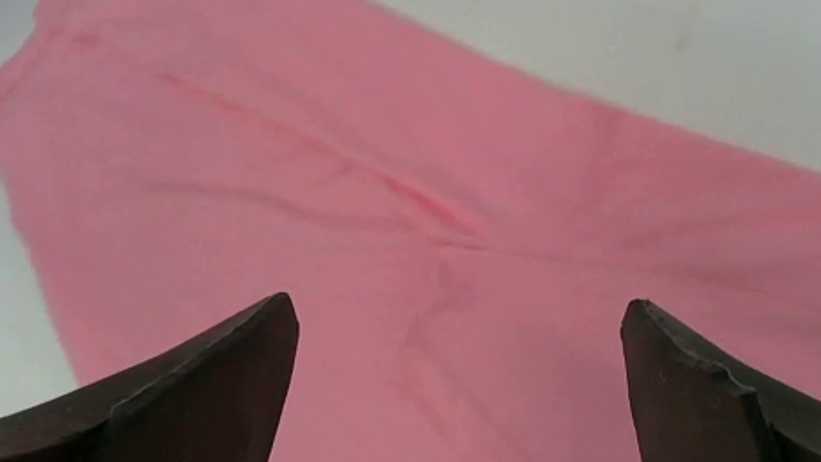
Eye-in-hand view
Lateral offset, tool tip to the pink cloth at (220, 131)? Tell me briefly.
For the pink cloth at (220, 131): 16.4 centimeters left.
